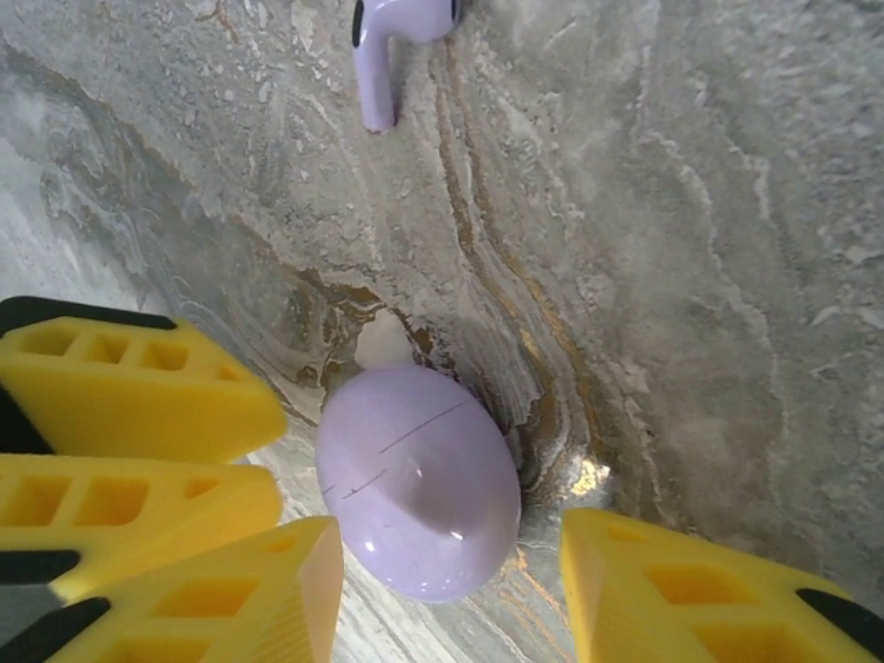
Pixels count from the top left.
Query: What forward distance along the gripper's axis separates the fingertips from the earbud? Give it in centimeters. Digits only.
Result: 3.6
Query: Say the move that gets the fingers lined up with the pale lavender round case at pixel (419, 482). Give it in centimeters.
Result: left by 0.5, then up by 0.6
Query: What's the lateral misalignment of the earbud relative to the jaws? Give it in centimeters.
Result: left by 0.5
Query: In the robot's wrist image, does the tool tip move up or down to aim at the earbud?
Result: up
